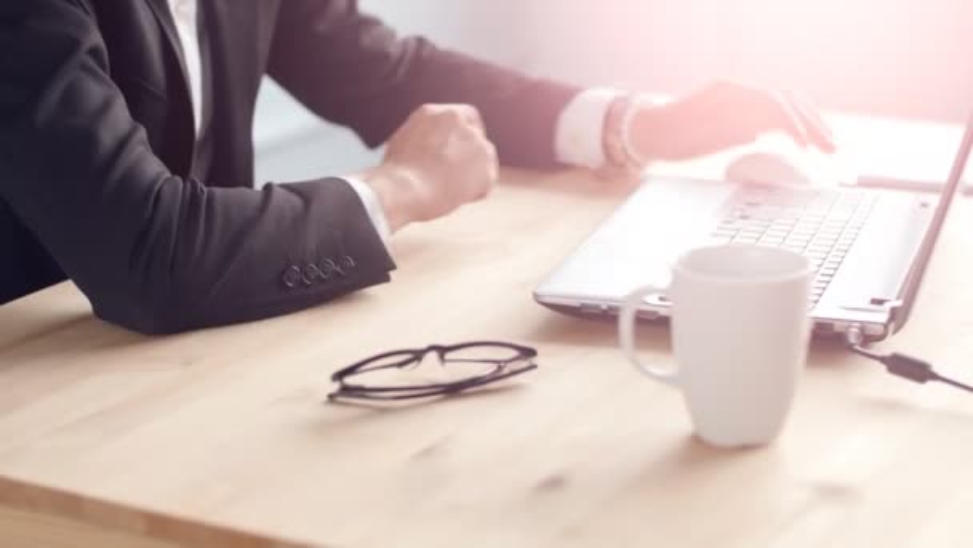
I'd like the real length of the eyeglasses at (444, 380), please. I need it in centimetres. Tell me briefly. The estimated length of the eyeglasses at (444, 380) is 13.6 cm.
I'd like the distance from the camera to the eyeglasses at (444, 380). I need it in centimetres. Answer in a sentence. Looking through the camera, the eyeglasses at (444, 380) is about 137.3 cm away.
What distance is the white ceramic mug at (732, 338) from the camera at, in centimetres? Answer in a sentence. In camera coordinates, the white ceramic mug at (732, 338) has a depth of 124.7 cm.
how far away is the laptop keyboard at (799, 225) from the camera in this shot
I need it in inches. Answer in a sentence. The z-distance from the camera to the laptop keyboard at (799, 225) is 63.3 in.
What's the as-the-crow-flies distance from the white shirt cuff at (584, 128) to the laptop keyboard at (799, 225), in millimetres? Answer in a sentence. A straight line from the white shirt cuff at (584, 128) to the laptop keyboard at (799, 225) would be 317 mm long.
